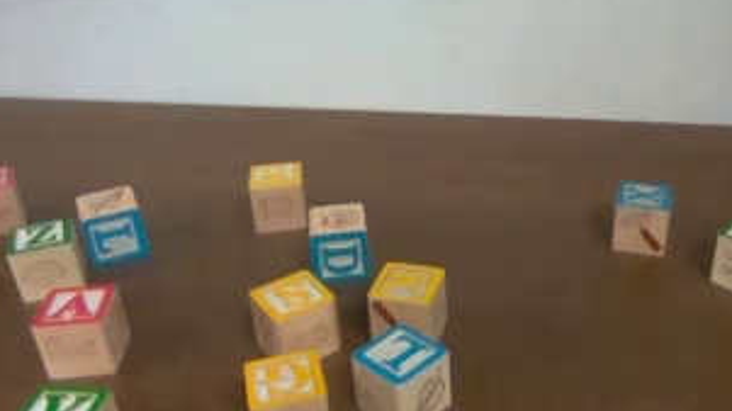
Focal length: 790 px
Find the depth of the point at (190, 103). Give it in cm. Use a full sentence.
The point at (190, 103) lies at roughly 68.0 cm from the camera.
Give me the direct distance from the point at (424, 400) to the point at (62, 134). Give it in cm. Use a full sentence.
The segment joining the point at (424, 400) and the point at (62, 134) has a length of 42.0 cm.
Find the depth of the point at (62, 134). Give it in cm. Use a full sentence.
In this image, the depth of the point at (62, 134) is roughly 63.9 cm.
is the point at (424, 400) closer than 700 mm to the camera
yes
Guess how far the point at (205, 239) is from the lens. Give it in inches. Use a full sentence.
The point at (205, 239) is at a depth of 19.2 in.
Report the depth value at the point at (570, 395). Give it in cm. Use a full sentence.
The estimated depth of the point at (570, 395) from the camera is 34.3 cm.
